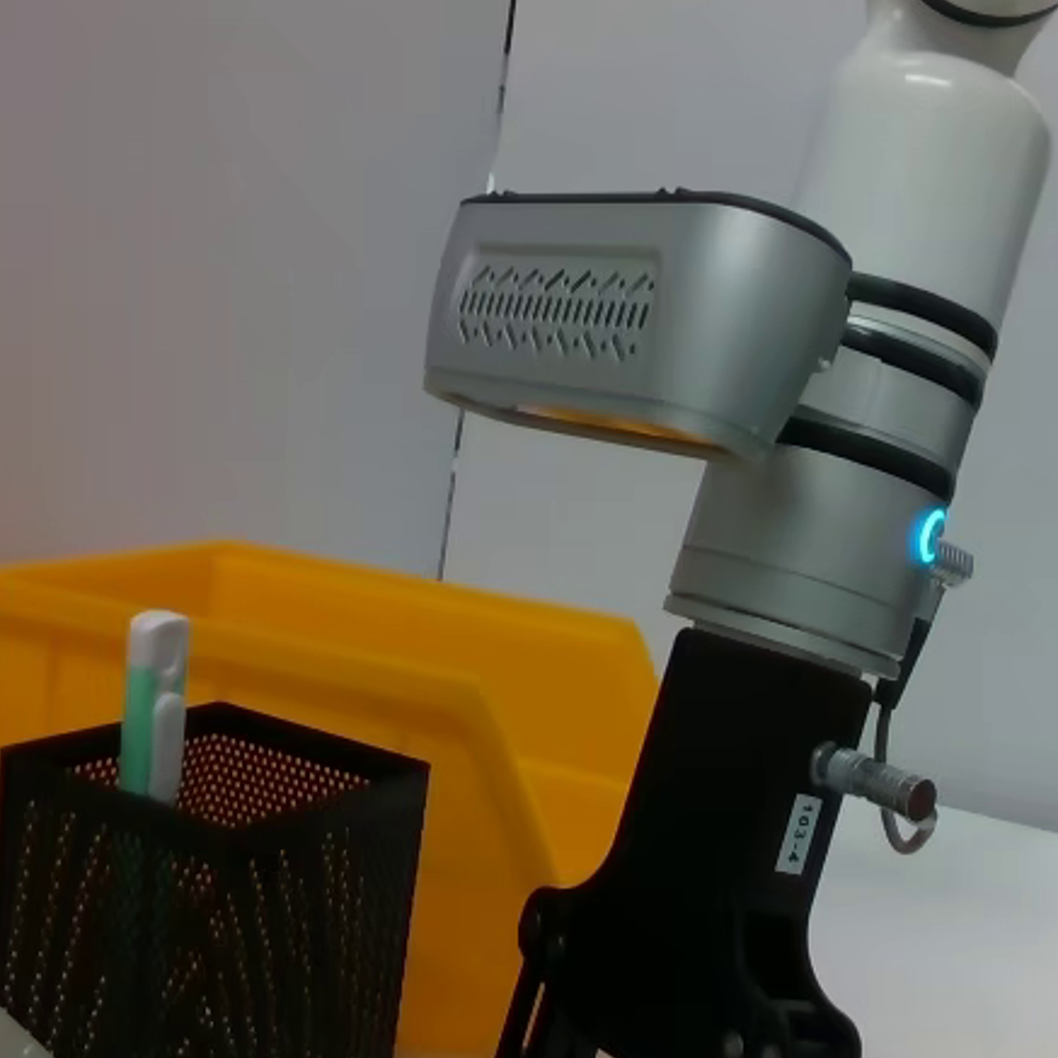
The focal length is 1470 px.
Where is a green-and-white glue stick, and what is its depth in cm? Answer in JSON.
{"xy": [153, 698], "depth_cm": 36.6}
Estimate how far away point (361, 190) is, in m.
0.75
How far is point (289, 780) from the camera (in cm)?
39.1
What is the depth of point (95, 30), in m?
0.57
